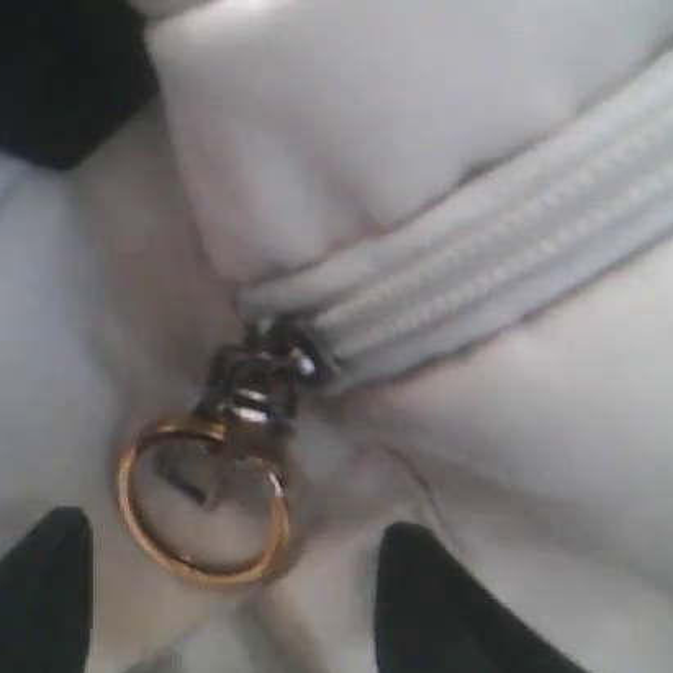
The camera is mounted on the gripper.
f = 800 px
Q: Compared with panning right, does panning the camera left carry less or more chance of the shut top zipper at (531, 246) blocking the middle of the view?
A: less
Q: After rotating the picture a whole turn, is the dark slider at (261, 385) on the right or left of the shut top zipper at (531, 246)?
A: left
